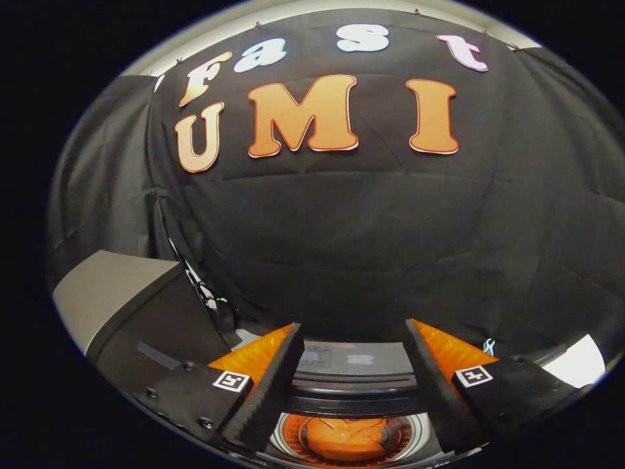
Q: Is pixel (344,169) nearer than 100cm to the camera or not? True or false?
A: true
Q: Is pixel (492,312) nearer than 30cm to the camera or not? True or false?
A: false
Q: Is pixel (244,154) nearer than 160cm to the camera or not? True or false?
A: true
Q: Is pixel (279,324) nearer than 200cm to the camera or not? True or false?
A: true
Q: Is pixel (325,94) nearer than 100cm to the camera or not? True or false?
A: true
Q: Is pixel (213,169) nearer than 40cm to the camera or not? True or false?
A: false
